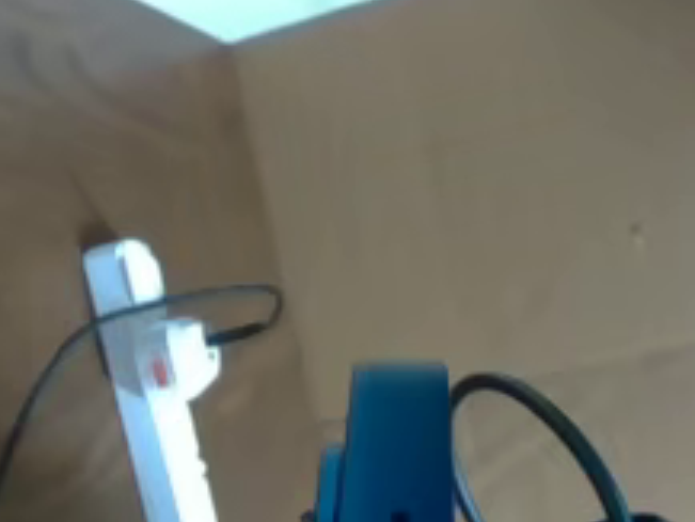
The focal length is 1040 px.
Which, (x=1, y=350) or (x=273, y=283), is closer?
(x=1, y=350)

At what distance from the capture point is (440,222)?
1047 mm

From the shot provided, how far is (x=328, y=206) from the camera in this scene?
107.6 cm

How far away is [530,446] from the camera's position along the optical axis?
1.035 metres

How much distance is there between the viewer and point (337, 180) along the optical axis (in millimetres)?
1072

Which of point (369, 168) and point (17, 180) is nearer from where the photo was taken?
point (17, 180)

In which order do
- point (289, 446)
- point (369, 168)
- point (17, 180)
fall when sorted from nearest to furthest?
point (17, 180), point (289, 446), point (369, 168)

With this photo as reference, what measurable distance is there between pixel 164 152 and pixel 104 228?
0.537 ft

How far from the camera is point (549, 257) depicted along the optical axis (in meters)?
1.019

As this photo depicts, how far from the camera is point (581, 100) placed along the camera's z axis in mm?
1004

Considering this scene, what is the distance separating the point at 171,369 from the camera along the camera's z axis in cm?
64.6

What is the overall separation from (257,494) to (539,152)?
0.424 metres

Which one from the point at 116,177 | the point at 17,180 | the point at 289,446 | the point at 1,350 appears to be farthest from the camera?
the point at 289,446

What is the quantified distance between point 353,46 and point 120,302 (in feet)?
1.603

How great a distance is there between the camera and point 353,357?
107.6 cm

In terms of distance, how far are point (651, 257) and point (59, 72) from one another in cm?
57.9

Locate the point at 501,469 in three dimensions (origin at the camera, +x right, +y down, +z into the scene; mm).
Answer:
(154, 207, 1044)

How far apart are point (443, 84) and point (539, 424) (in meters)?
0.351

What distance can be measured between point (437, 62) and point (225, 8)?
218mm

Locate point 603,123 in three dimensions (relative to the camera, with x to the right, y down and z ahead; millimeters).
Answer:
(249, -134, 999)

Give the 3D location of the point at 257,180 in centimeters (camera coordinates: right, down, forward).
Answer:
(-9.3, -8.5, 109.6)

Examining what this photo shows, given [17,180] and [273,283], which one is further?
[273,283]

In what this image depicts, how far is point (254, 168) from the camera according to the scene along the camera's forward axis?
1.094 meters
